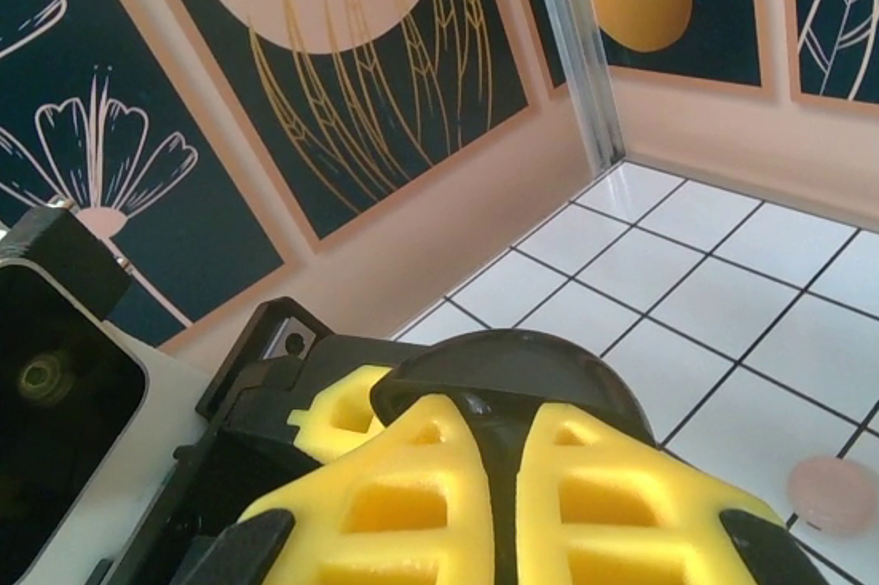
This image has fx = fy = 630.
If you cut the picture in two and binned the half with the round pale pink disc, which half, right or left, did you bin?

right

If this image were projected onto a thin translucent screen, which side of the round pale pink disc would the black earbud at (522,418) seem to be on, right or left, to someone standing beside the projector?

left

